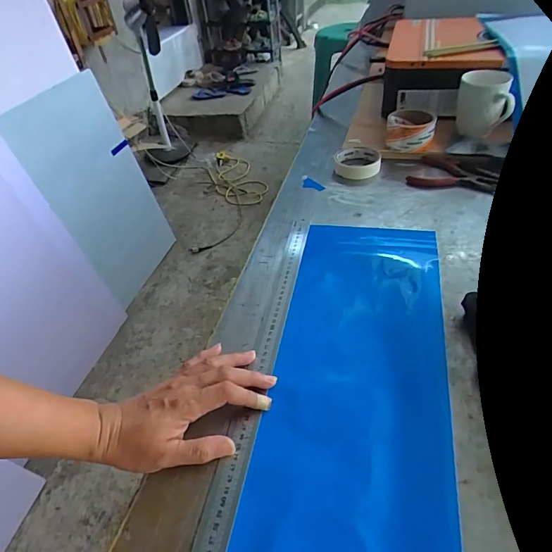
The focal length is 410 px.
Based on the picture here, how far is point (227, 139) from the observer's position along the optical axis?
2.573 metres

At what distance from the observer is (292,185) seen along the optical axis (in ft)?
2.441

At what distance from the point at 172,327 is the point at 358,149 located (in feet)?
3.271

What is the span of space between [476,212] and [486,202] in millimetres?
37

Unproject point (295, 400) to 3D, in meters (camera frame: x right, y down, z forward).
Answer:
(0.020, 0.129, 0.420)

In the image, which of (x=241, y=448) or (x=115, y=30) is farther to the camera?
(x=115, y=30)

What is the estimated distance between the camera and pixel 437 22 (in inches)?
37.52

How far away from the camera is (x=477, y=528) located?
1.070 ft

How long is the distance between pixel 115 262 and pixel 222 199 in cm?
74.4

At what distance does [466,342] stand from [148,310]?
1312 mm

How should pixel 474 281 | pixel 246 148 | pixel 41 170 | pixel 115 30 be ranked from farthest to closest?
pixel 246 148, pixel 115 30, pixel 41 170, pixel 474 281

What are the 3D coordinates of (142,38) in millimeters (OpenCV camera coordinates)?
(-683, -1216, 2086)

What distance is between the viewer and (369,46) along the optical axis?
1119mm

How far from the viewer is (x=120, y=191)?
155.0cm

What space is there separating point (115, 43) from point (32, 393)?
2303 mm

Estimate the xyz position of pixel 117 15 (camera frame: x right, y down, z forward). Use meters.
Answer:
(-0.734, -1.206, 1.885)

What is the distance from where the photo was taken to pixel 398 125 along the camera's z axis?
28.71 inches

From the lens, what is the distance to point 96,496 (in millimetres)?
1089

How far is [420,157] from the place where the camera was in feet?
2.449

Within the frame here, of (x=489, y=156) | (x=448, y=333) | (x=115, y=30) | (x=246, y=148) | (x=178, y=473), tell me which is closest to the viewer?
(x=178, y=473)

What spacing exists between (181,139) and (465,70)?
6.955ft

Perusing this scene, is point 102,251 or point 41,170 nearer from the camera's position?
point 41,170

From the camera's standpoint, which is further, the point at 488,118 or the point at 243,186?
the point at 243,186
